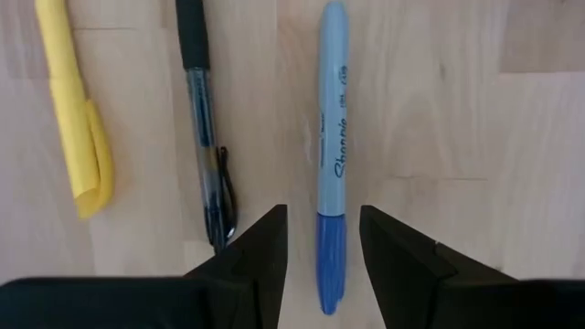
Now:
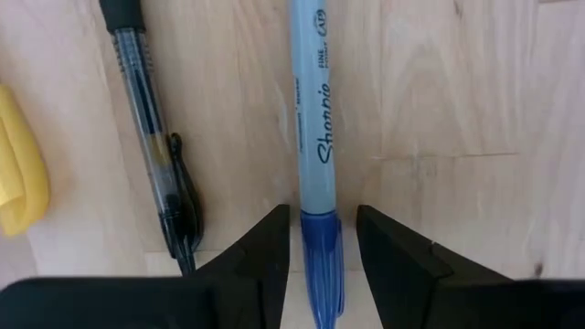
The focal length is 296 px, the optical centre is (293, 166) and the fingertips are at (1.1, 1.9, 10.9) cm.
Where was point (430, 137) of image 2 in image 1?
[419, 163]
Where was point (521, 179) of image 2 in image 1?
[485, 199]
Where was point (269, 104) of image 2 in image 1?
[298, 131]
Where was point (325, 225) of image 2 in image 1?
[335, 225]
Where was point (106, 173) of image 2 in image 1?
[165, 174]
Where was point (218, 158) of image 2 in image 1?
[253, 168]
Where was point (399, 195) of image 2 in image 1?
[394, 205]
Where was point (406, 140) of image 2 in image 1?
[401, 165]
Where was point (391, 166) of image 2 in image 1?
[390, 184]
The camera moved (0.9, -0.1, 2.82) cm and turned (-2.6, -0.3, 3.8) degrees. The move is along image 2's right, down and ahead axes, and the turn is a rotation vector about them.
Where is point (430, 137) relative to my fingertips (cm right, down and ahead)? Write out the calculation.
Match in image 1: (419, 163)
Lens distortion: small, but the shift is too small to rely on once the turn is undone
Depth by eye ≈ 9.1 cm
Right of the camera = (x − centre x) × depth / focal length = (430 − 293) × 9.1 / 296 = 4.2 cm
Down from the camera = (y − centre y) × depth / focal length = (137 − 166) × 9.1 / 296 = -0.9 cm
From the fingertips = (right, down, depth) − fingertips = (4.2, -0.9, 9.1) − (1.1, 1.9, 10.9) = (3.1, -2.8, -1.8) cm
Would the fingertips close on that exact spot? no
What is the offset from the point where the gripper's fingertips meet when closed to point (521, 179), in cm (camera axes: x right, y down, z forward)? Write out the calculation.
Match in image 1: (485, 199)
Lens distortion: small
Without the rotation = (485, 199) rotated by (2.6, 0.3, -3.8) degrees = (488, 173)
Shift in x = 488 − 521 = -33 px
Pixels from centre = 488 − 293 = 195 px
Depth = (focal length × move right − pixels from centre × move ahead) / shift = (296 × 0.9 − 195 × 2.82) / (-33) = (266.4 − 549.9) / (-33) = -283.5 / (-33) = 8.6 cm
Right of the camera = (x − centre x) × depth / focal length = (521 − 293) × 8.6 / 296 = 6.6 cm
Down from the camera = (y − centre y) × depth / focal length = (179 − 166) × 8.6 / 296 = 0.4 cm
From the fingertips = (right, down, depth) − fingertips = (6.6, 0.4, 8.6) − (1.1, 1.9, 10.9) = (5.5, -1.5, -2.3) cm
Would the fingertips close on that exact spot? no
